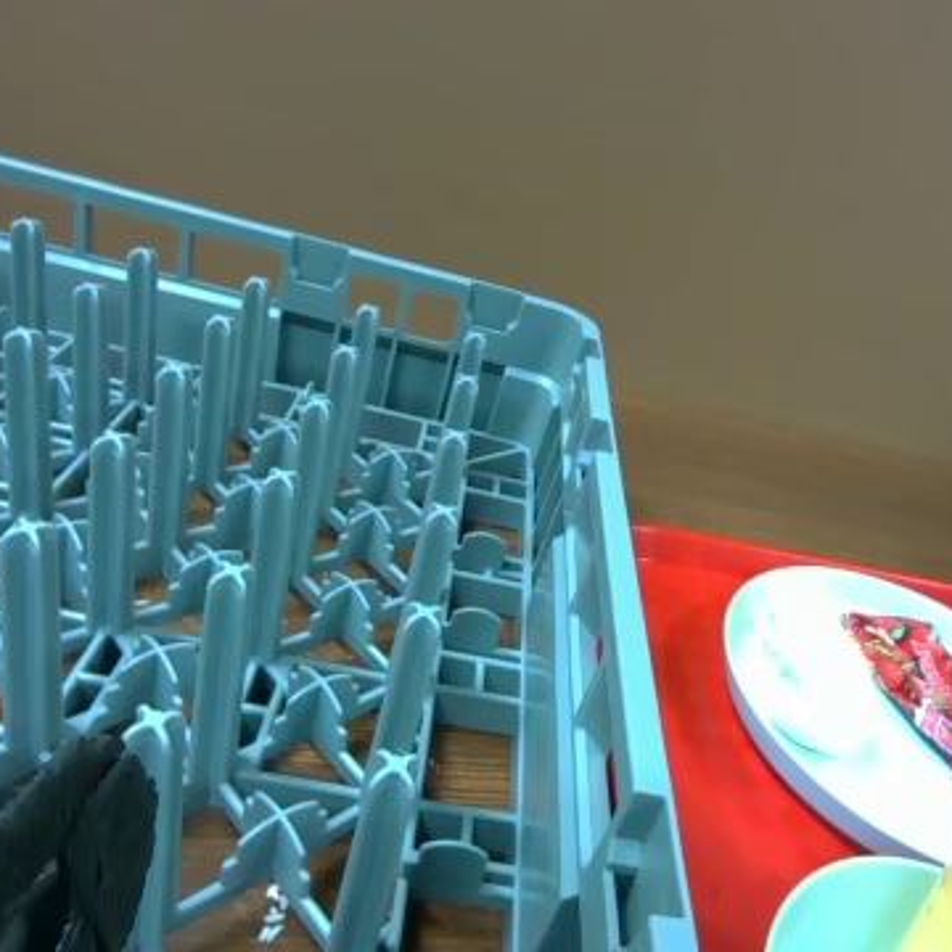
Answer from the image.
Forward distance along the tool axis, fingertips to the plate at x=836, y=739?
approximately 0.206 m
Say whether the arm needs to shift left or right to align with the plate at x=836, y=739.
right
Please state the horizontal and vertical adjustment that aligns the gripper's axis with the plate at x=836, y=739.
right: 0.115 m / down: 0.186 m
